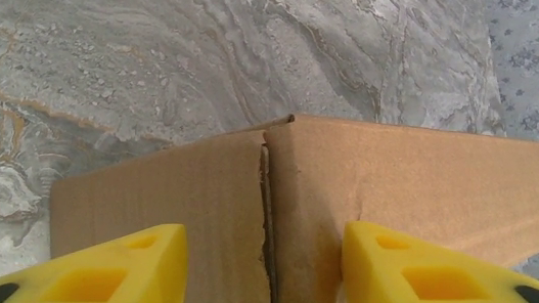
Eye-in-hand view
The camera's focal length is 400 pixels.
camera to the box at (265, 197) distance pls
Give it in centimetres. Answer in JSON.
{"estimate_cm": 9.3}

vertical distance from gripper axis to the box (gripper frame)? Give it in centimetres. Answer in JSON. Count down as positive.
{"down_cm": -1.0}

